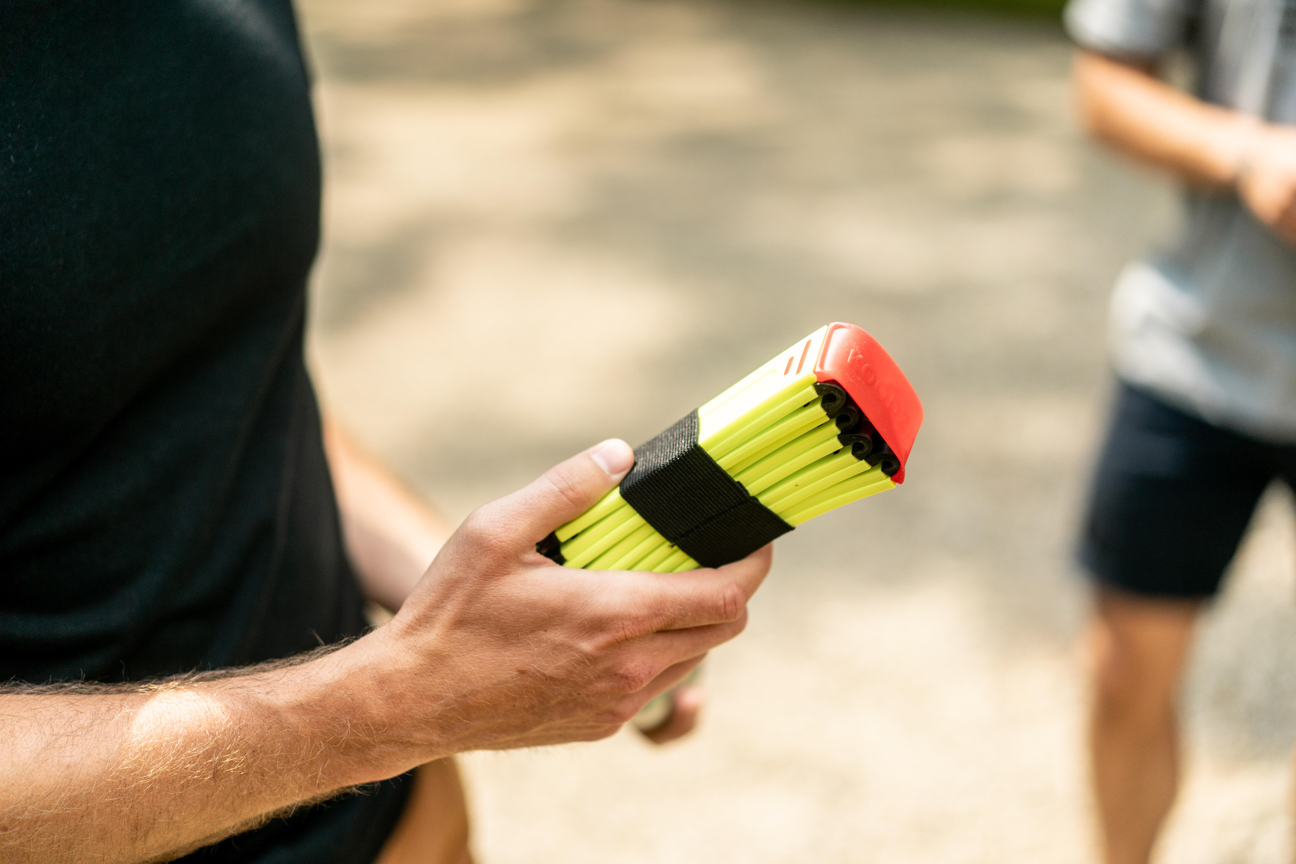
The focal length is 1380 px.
the folded petanque circle at 754,460 observed depth:
569 millimetres
the red plastic clip at 872,386 observed depth:
544 millimetres
the folded petanque circle at 754,460 aperture needed:
63 millimetres
